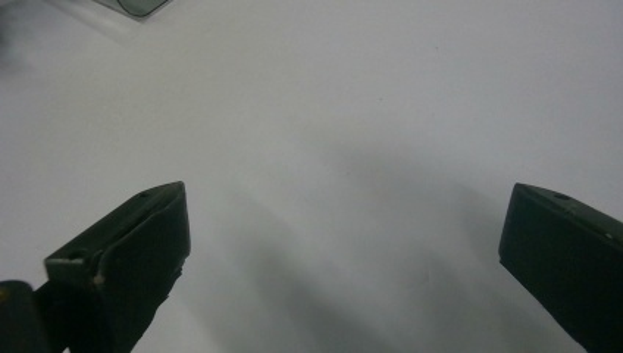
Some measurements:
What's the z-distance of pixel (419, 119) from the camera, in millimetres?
Roughly 156 mm.

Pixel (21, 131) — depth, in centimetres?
Roughly 21.8 cm.

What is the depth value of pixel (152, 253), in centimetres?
Roughly 7.0 cm.

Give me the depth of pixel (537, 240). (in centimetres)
Roughly 7.7 cm.

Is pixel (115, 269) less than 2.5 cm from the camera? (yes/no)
No.

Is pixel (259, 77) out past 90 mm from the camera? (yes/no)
Yes.

